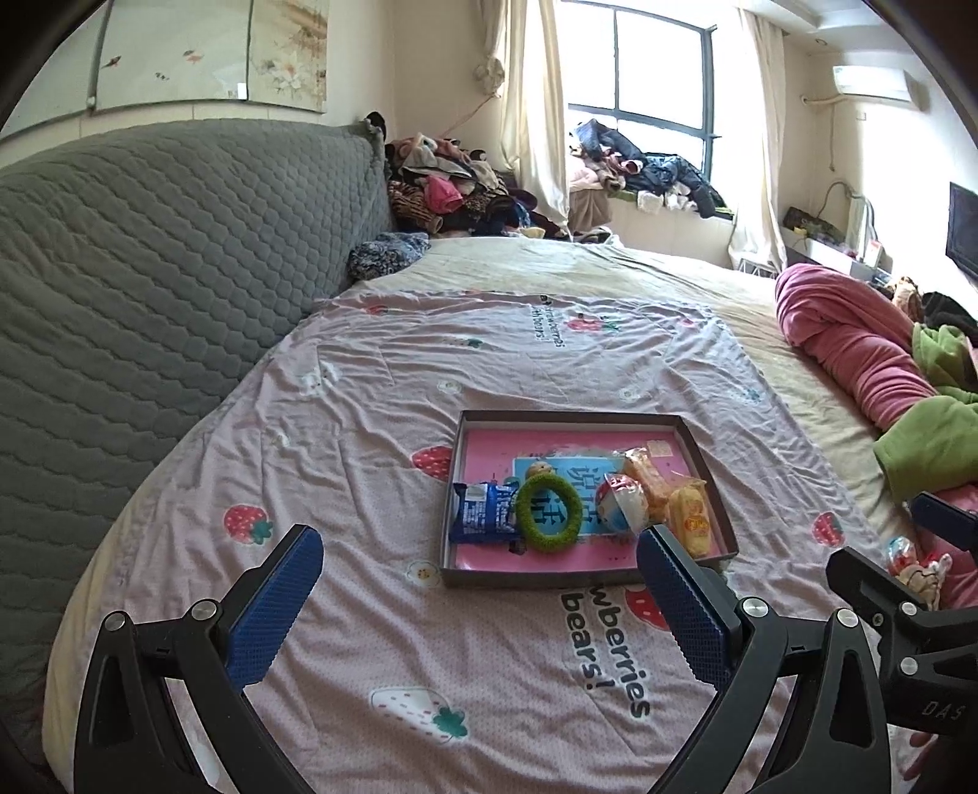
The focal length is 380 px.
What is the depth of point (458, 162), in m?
1.596
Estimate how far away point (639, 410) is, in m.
0.508
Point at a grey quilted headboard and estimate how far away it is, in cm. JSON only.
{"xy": [212, 211], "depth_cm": 52.2}
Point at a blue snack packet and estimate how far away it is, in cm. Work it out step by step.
Position in the image: (483, 519)
Endpoints: (456, 513), (513, 511)
Apparent size = sqrt((513 - 456)**2 + (513 - 511)**2) = 57 px
Physical size ~ 5.6 cm
Distance = focal length * physical size / apparent size = 380 * 5.6 / 57 = 37.3 cm
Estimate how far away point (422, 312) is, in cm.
79.1
